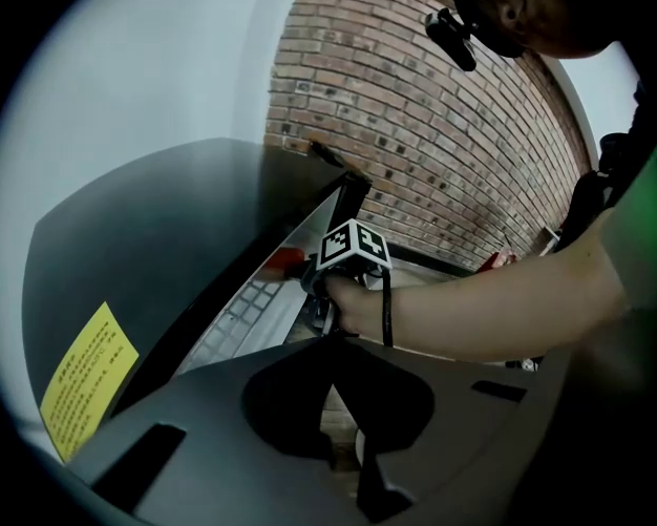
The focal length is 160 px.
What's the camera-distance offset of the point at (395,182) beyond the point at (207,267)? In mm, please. 576 mm
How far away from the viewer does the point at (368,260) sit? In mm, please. 178 mm
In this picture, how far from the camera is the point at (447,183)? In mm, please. 600 mm
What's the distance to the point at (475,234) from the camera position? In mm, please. 762 mm
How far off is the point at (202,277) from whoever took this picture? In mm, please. 62 mm
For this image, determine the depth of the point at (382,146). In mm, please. 541 mm
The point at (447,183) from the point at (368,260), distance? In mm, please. 767 mm
